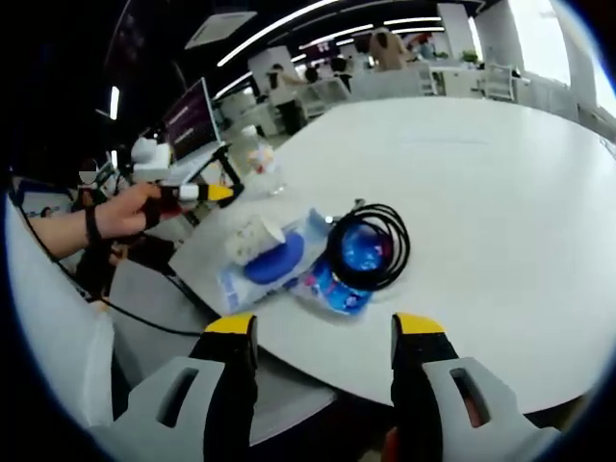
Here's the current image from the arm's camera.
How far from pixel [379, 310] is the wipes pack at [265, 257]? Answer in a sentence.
It's about 19.5 cm.
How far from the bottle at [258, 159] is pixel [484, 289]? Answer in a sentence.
It's about 46.5 cm.
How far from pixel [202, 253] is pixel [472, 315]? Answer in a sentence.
It's about 50.8 cm.
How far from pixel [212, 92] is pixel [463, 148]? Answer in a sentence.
It's about 554.3 cm.
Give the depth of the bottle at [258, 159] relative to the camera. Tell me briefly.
Maybe 42.1 cm.
